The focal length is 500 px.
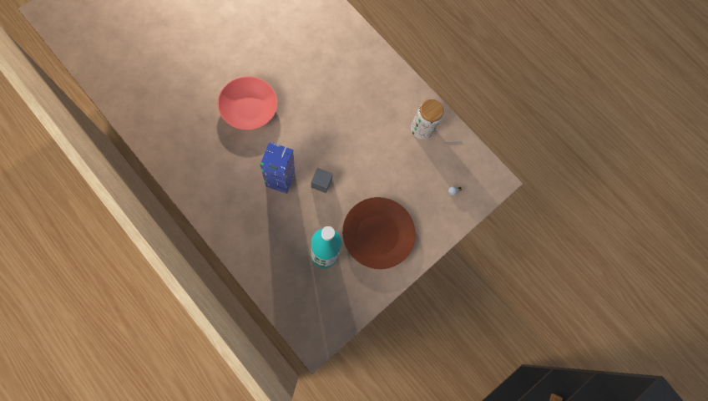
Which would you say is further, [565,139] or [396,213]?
[565,139]

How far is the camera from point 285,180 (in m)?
1.354

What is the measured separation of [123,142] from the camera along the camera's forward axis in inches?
95.66

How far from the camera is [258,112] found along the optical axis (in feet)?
5.016

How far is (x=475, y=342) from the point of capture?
2.310m

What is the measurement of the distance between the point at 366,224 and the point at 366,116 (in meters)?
0.350

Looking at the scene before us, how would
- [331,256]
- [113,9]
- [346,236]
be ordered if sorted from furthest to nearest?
[113,9] → [346,236] → [331,256]

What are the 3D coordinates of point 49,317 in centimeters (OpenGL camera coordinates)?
(-133.6, -51.1, -217.7)

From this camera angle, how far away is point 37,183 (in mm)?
2337

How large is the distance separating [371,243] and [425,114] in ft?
1.330

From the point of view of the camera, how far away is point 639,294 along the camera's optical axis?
8.025 feet

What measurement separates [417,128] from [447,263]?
1.078 meters

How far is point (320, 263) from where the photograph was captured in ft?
4.400

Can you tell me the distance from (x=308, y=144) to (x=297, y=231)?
273 millimetres

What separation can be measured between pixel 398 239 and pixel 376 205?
117 millimetres

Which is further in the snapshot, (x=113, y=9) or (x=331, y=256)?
(x=113, y=9)

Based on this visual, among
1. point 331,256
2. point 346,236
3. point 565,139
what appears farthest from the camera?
point 565,139

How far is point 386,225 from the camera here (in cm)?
146.4

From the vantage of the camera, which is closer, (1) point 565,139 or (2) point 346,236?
(2) point 346,236

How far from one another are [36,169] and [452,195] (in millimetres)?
2002

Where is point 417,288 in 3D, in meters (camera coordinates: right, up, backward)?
(0.300, -0.419, -2.356)

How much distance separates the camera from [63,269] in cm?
223.9

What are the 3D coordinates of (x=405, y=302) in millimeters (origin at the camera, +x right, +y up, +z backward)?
(242, -481, -2333)
